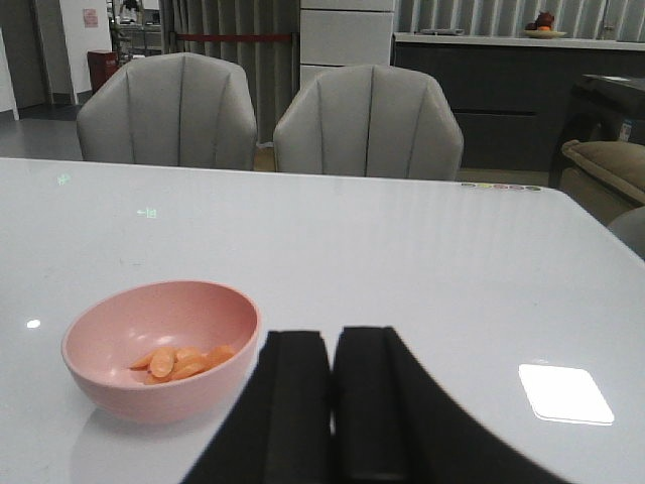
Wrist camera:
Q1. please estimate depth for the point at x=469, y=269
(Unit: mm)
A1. The camera is 589 mm from the point at x=469, y=269.

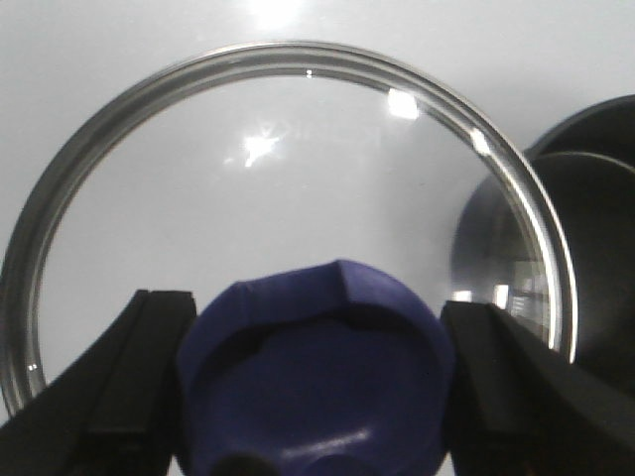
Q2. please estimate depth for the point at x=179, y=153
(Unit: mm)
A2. The camera is 317 mm from the point at x=179, y=153.

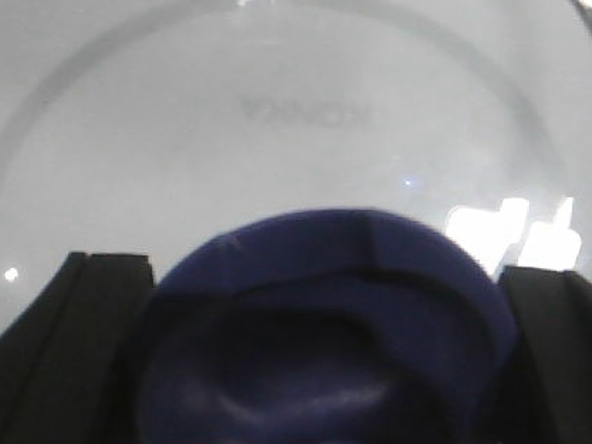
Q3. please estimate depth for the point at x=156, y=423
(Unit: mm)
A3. The camera is 93 mm from the point at x=156, y=423.

